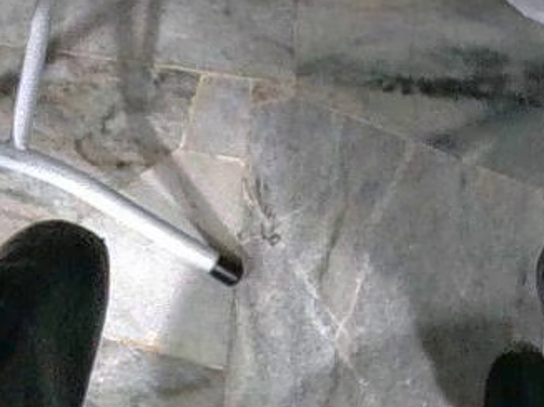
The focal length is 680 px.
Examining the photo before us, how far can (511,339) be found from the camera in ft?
2.058

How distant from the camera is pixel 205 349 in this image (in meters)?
0.701

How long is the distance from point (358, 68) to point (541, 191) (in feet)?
0.718

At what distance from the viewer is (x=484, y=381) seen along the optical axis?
62.9 centimetres

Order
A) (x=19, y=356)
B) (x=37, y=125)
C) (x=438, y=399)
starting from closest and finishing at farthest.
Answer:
1. (x=19, y=356)
2. (x=438, y=399)
3. (x=37, y=125)

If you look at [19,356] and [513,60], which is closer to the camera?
[19,356]

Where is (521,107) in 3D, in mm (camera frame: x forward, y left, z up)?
(651, -243, 93)

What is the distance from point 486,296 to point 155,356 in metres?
0.347

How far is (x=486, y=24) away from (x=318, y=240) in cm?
27.4

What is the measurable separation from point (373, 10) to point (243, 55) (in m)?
0.144

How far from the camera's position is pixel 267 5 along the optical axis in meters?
0.728

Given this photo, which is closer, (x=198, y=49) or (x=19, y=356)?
(x=19, y=356)

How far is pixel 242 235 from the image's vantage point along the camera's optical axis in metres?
0.705

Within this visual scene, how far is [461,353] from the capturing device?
2.090ft

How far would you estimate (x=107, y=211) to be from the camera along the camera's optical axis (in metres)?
0.653

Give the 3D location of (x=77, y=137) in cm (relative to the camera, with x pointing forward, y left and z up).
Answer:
(76.6, 22.0, 7.5)

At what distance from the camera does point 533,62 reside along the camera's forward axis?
65.4cm

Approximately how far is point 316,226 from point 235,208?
89 mm

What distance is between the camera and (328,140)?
69.4 centimetres

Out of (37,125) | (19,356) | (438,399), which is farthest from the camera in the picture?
(37,125)

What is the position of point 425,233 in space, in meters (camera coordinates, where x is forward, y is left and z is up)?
(0.659, -0.151, -0.030)

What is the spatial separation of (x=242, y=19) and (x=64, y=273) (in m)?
0.682

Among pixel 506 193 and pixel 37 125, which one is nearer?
pixel 506 193
